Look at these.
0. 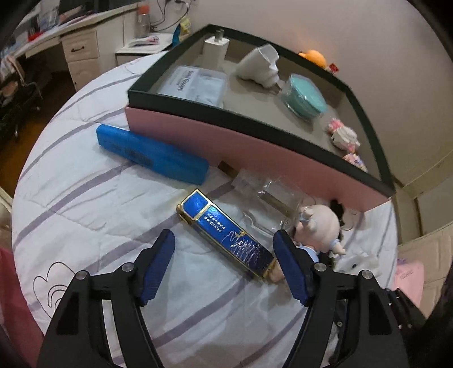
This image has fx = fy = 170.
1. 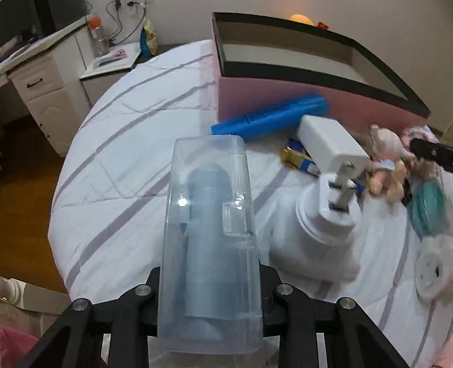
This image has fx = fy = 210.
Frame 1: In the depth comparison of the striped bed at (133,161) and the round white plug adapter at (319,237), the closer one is the round white plug adapter.
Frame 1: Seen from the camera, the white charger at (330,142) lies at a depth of 133 millimeters.
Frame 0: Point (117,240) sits 102 millimeters from the camera.
